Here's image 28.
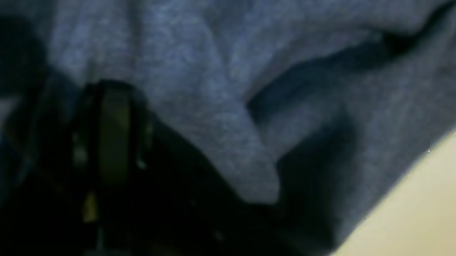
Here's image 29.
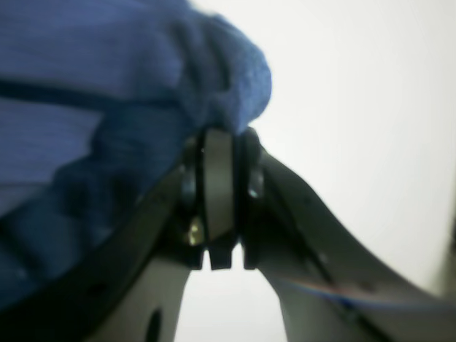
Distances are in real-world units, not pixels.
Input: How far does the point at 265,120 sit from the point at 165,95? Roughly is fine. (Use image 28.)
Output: 37 millimeters
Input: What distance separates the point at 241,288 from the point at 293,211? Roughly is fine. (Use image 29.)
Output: 170 millimeters
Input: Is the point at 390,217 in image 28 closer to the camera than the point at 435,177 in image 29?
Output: yes
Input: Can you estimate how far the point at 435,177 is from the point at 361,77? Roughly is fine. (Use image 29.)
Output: 197 millimeters
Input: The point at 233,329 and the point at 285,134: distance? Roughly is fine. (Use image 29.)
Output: 139 millimeters
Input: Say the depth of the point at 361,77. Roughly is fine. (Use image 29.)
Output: 295 millimeters
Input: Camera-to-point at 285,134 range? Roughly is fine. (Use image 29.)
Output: 242 millimeters
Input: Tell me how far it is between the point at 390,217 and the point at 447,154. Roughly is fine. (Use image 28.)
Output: 37 millimeters
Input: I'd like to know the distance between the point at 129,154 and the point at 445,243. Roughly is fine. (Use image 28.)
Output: 207 millimeters
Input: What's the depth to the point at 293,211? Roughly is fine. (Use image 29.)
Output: 74 millimeters
